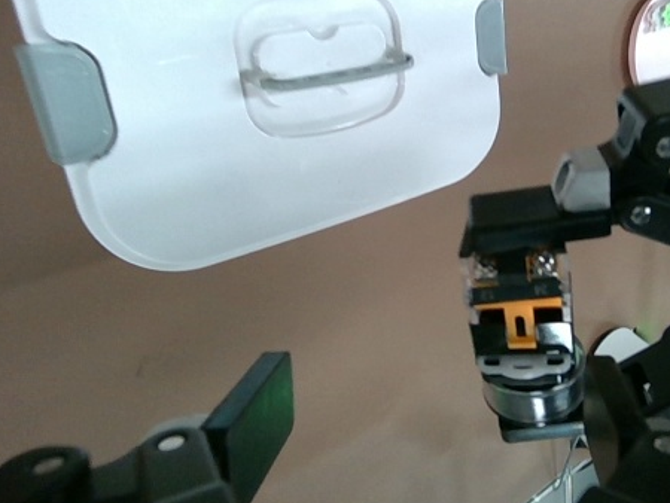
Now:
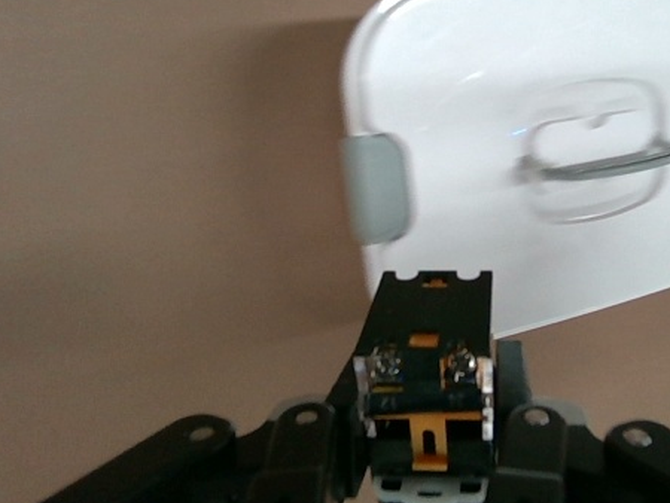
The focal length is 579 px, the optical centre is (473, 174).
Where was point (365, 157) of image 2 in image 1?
[47, 67]
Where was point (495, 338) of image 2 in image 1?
[233, 257]
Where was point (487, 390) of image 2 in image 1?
moved
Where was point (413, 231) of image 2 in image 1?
[115, 149]
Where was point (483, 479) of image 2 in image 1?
moved
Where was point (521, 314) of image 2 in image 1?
[258, 230]
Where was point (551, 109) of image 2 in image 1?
[271, 19]
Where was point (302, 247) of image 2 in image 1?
[15, 183]
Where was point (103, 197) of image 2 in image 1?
out of view
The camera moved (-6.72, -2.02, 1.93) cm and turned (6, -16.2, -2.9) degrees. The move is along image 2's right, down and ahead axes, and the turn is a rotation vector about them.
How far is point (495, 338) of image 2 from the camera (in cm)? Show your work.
Same point in image 1: (233, 257)
Lens distortion: small
With the camera's turn undone = (233, 257) rotated by (-6, 16.2, 2.9) degrees = (401, 304)
Disparity in x = 401 - 495 = -94 px
Pixels from centre = 401 - 473 = -72 px
Depth = (focal length * move right - pixels from centre * move ahead) / disparity = (579 * (-6.72) - (-72) * 1.93) / (-94) = (-3890.88 - (-138.96)) / (-94) = -3751.92 / (-94) = 39.9 cm
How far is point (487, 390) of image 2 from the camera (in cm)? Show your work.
Same point in image 1: it moved, so can't triangulate
Depth by eye ≈ 11.6 cm
